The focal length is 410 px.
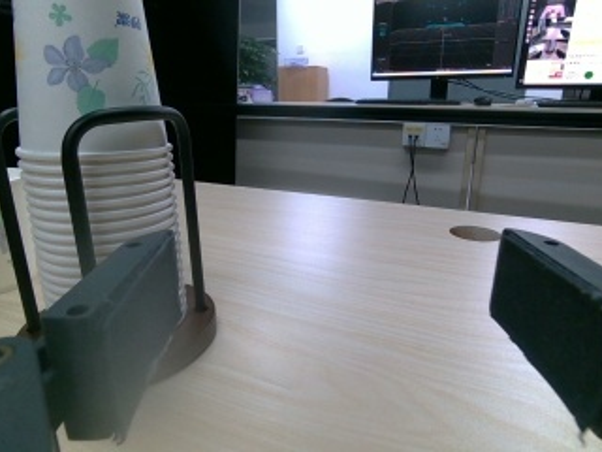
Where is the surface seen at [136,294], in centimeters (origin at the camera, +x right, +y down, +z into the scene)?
(-3.1, 1.3, 7.6)

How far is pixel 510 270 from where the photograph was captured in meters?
0.089

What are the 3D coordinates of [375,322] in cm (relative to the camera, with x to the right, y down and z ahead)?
(4.6, 6.0, 25.2)

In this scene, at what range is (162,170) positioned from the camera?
20.4 centimetres

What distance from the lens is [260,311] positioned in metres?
0.265

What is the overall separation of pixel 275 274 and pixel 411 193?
4.419 ft

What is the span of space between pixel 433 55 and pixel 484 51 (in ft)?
0.661

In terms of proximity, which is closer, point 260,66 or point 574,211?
point 574,211

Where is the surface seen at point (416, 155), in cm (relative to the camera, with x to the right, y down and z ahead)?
(43.5, -26.6, 153.9)

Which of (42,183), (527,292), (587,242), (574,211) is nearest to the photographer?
(527,292)

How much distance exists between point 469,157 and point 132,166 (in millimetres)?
1462

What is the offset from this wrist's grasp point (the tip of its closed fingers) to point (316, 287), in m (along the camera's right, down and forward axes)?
(0.003, 0.038, 0.186)

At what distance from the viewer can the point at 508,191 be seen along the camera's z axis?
1.441m

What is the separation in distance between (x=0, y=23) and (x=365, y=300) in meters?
1.375

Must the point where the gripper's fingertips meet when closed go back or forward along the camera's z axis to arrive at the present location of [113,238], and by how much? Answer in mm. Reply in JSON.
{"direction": "forward", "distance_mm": 78}

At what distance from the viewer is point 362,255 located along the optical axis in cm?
35.8

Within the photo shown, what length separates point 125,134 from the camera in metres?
0.186

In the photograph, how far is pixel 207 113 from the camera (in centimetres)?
145.0

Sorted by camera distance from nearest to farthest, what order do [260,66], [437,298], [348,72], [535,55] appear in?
1. [437,298]
2. [535,55]
3. [348,72]
4. [260,66]

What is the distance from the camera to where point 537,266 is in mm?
80

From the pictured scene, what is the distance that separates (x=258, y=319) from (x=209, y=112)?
131.2cm

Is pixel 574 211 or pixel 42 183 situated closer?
pixel 42 183

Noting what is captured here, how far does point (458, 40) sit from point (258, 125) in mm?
903

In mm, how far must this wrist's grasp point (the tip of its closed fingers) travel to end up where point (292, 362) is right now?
123

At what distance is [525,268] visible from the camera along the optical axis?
84 millimetres

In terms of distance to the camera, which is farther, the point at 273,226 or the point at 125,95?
the point at 273,226

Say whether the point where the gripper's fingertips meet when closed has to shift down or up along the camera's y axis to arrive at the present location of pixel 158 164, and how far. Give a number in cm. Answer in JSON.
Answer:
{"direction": "up", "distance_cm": 3.7}
